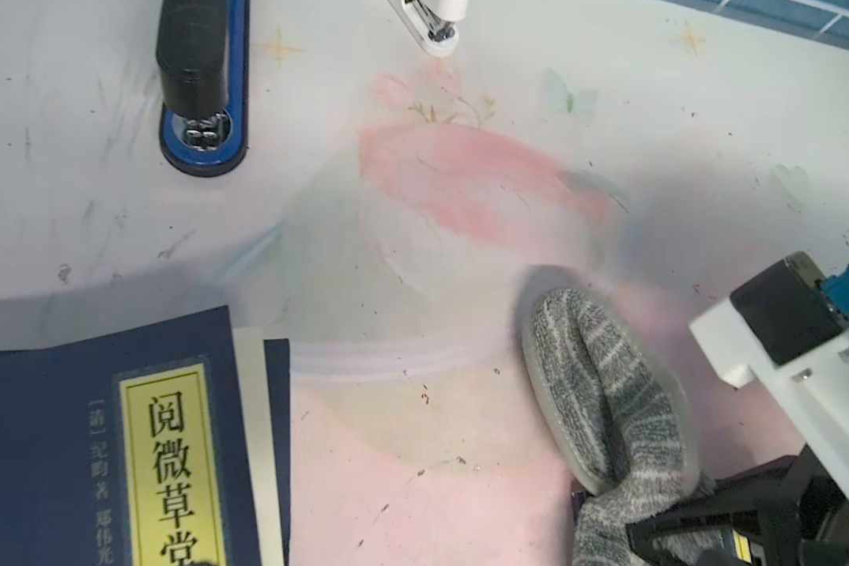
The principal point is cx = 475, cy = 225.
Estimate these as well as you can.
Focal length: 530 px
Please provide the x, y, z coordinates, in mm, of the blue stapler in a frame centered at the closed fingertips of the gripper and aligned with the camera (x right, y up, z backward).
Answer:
(-116, 161, -147)
